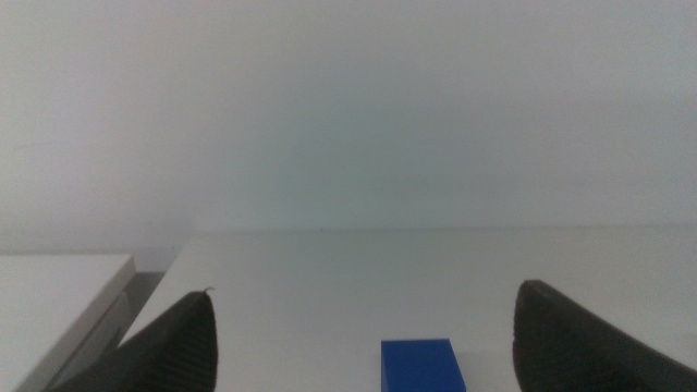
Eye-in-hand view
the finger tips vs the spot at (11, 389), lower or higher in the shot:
Higher.
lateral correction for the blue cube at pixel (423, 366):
Right.
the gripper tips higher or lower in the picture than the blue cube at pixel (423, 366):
Higher.
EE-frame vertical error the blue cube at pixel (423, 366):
Down 158 mm.
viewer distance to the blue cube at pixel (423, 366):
339 mm.
